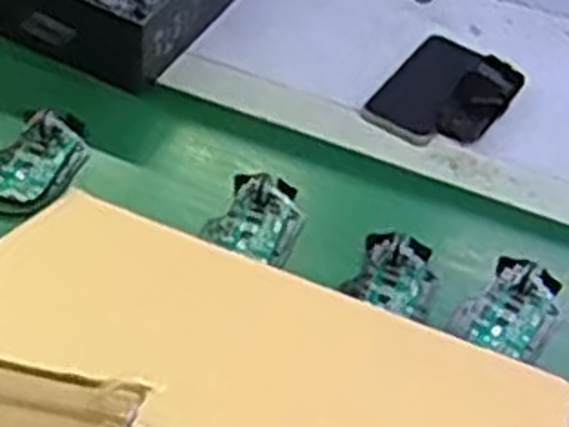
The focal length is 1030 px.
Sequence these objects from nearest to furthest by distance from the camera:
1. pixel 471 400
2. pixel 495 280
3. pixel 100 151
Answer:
pixel 471 400
pixel 495 280
pixel 100 151

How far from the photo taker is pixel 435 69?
1.02 m

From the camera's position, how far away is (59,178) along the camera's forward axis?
90.8 centimetres

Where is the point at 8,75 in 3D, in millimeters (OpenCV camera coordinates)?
(-263, -132, 998)

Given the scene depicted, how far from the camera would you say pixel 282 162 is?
93.3 cm

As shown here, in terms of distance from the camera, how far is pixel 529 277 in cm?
85.0

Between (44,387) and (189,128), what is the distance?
0.55 m

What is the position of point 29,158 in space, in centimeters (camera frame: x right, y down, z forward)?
(-22.2, -4.8, 91.8)

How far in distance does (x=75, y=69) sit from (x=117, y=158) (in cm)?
11.7

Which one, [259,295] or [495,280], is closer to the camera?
[259,295]

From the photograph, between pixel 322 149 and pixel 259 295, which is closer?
pixel 259 295

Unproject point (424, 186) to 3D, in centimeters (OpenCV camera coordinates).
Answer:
(12.6, -2.5, 92.7)

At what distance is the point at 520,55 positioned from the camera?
1.04m

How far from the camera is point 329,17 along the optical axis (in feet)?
3.59

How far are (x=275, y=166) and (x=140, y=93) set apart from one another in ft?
0.54

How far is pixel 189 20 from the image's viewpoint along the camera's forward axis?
39.37 inches

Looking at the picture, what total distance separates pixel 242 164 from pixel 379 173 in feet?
0.41

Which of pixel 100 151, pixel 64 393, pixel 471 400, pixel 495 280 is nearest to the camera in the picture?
pixel 64 393

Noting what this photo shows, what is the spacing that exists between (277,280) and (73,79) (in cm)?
45.3

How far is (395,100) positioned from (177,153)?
0.704 ft

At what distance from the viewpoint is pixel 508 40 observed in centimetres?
105.6

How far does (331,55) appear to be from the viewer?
1034mm
